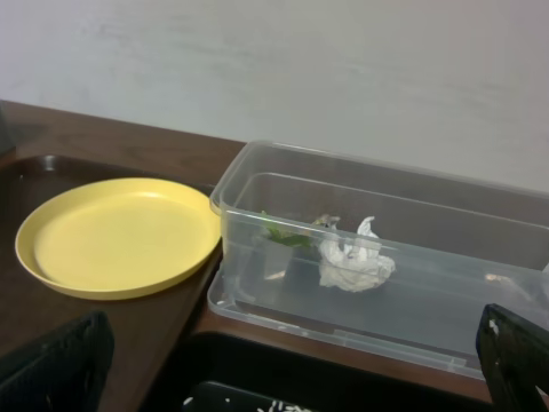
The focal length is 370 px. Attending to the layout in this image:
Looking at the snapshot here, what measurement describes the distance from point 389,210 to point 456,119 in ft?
0.864

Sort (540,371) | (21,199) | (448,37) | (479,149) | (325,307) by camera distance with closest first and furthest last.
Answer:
1. (540,371)
2. (325,307)
3. (21,199)
4. (448,37)
5. (479,149)

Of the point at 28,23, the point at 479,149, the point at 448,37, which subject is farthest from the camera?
the point at 28,23

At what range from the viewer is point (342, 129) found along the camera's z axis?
58.3 cm

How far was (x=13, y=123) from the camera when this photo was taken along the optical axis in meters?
0.609

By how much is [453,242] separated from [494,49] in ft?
0.976

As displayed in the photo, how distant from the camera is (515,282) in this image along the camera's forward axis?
0.246 meters

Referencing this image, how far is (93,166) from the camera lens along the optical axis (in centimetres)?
48.3

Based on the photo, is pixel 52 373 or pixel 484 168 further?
pixel 484 168

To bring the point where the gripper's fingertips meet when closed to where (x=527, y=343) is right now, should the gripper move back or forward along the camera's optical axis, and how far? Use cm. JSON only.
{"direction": "back", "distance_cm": 2.3}

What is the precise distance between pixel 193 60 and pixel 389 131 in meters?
0.324

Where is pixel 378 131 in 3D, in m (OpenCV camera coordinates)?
(0.162, -0.117, 0.571)

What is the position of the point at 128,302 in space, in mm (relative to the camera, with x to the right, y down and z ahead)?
(-120, 80, 311)

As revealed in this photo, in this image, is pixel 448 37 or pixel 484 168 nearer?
pixel 448 37

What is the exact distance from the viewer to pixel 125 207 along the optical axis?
419mm

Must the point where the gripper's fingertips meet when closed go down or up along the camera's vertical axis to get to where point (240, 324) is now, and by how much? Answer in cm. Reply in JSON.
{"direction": "down", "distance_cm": 6.2}

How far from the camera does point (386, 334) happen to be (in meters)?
0.300

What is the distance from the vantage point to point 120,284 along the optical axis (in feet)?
1.061

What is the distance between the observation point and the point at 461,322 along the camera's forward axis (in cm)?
27.7

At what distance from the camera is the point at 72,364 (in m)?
0.083

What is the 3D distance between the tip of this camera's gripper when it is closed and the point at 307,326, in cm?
22.1

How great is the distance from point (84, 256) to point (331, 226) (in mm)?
238

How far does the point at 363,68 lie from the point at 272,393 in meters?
0.452

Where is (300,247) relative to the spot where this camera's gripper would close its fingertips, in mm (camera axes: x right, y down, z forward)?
(16, -4, 175)

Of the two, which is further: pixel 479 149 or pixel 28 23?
pixel 28 23

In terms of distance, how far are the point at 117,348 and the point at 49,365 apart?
222 millimetres

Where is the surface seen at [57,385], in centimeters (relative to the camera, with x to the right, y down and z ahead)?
(-4.6, 3.8, 8.0)
